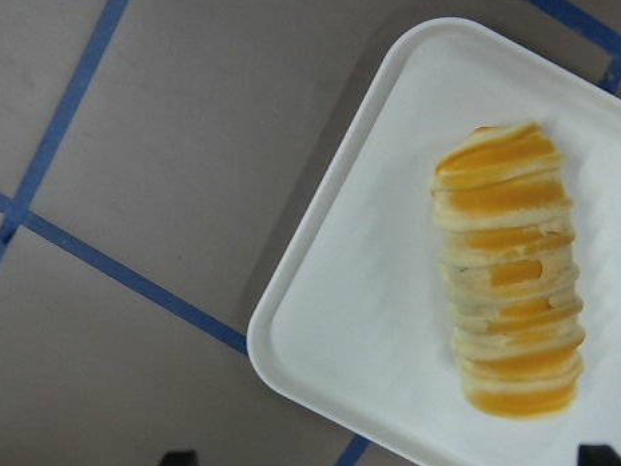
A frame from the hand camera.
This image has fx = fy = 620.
Q: Distance of pixel (506, 211) from the lens in meters? Tell me briefly.
A: Close to 0.284m.
Q: Distance of pixel (386, 11) from the lens in meters? Tell me briefly.
A: Close to 0.311m.
Q: Distance of pixel (71, 222) from the lens in meters? Tell me briefly.
A: Close to 0.354m.
Q: Distance of pixel (569, 75) from the lens in meters? Tell me briefly.
A: Close to 0.295m.
